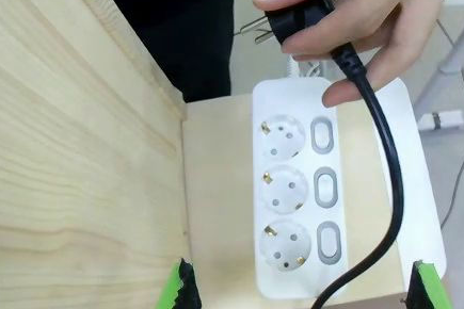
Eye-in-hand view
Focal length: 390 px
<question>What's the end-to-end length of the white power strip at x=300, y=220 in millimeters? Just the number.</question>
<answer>170</answer>
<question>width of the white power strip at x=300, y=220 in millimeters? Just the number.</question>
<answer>67</answer>
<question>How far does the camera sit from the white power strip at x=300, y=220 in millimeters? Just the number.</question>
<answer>282</answer>
